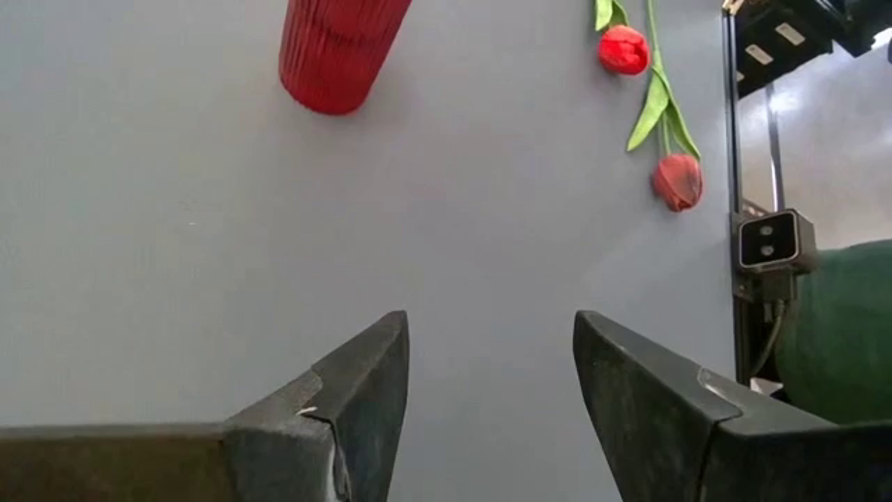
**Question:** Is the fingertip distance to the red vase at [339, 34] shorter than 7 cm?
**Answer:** No

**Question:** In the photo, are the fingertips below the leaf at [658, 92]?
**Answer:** Yes

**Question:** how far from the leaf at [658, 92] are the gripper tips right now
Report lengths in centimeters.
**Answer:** 36.0 cm

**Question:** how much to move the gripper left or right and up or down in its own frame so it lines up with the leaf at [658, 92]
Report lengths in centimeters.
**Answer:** Right 16.7 cm, up 5.5 cm

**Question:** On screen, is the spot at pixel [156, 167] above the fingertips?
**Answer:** Yes

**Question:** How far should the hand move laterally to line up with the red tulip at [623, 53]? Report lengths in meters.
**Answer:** Right 0.125 m

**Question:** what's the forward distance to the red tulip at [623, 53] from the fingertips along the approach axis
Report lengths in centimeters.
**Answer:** 29.1 cm

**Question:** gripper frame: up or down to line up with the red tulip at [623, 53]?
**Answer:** Up

